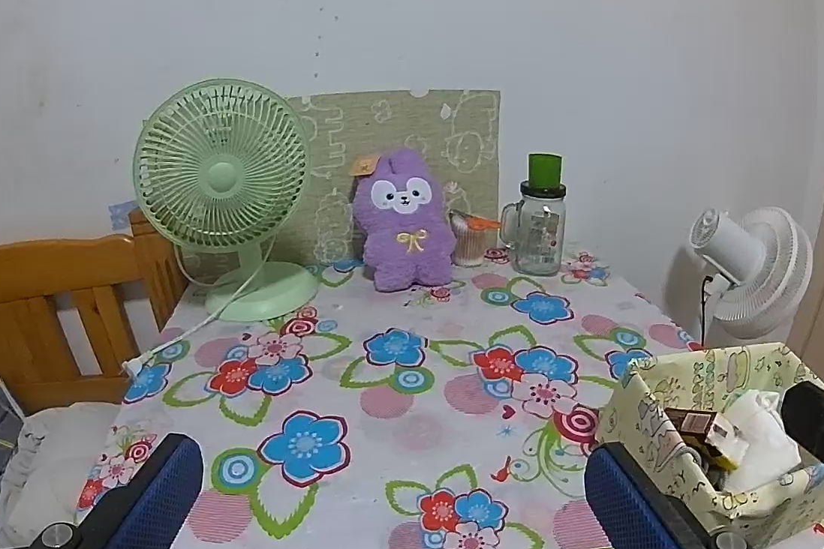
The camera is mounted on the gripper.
> Depth from the camera, the fabric basket located at column 692, row 379 as reference: is the green cap located at column 542, row 166 closer or farther? Answer in JSON.
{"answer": "farther"}
> Ignoring horizontal offset, is the purple plush down or up from the fabric basket located at column 692, row 379 in the frame? Answer in JSON.
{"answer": "up"}
> To reach the fabric basket located at column 692, row 379, which vertical direction in the picture must the green cap located at column 542, row 166 travel? Answer in JSON.
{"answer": "down"}
> Which side of the purple plush is the mint-green desk fan on in the image, left or right? Answer in JSON.
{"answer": "left"}
> Is the purple plush too wide for the fingers, given they open to 7.8 inches? Answer in JSON.
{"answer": false}
> Which way, left or right, should the fabric basket located at column 692, row 379 be dragged across the image to reach the mint-green desk fan? Answer in JSON.
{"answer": "left"}
